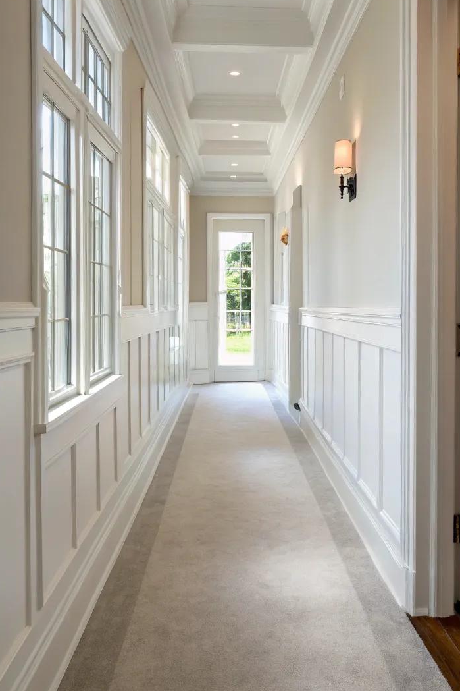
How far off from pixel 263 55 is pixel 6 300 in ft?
11.8

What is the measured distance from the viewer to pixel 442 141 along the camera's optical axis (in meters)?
2.07

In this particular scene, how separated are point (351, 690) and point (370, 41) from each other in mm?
2627

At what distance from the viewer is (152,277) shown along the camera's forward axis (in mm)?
4457

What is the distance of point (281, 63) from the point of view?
4.53 m

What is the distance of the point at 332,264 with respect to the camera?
3876 millimetres

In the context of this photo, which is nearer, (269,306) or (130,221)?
(130,221)

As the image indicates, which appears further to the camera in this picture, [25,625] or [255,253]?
[255,253]

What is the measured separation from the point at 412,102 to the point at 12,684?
7.07 ft

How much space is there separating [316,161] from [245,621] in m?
3.41

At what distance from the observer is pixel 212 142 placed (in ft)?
22.4

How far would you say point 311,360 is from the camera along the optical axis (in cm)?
489

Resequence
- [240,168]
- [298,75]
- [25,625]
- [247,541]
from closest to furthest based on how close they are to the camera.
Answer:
[25,625] < [247,541] < [298,75] < [240,168]

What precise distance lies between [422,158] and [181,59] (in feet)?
9.25

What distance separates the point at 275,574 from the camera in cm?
254

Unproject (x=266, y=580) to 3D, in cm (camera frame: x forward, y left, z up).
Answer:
(249, -15, -95)

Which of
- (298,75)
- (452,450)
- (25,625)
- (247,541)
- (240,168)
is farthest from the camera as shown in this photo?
(240,168)

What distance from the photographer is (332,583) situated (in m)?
2.45

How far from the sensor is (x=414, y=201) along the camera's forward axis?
212 cm

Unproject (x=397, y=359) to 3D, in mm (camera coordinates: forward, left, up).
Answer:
(2386, -673, -56)

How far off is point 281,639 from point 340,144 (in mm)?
2393

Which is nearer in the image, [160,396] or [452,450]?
[452,450]

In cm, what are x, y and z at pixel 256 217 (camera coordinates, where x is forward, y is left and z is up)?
(839, -39, 183)
